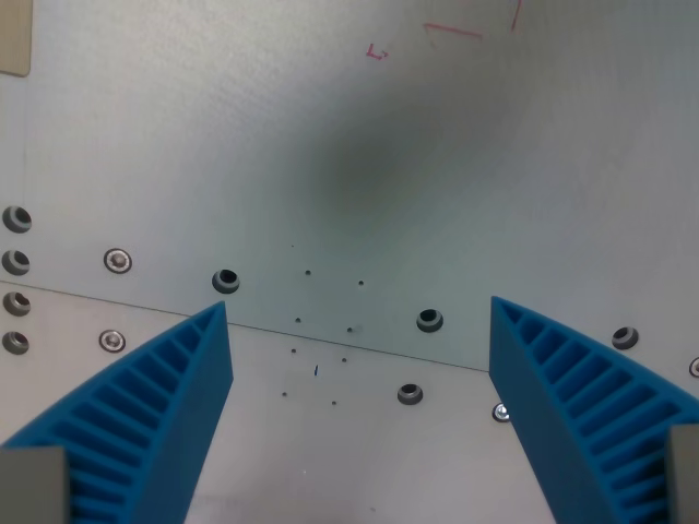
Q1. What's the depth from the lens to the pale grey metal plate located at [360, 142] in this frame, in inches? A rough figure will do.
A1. 17 inches

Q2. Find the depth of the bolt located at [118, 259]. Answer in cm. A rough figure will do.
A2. 47 centimeters

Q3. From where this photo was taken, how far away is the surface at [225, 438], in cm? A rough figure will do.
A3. 55 centimeters

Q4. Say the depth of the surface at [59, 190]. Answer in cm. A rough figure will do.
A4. 45 centimeters

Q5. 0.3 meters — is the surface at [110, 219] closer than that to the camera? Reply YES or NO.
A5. NO

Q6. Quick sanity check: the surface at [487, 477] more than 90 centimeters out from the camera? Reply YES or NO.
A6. NO

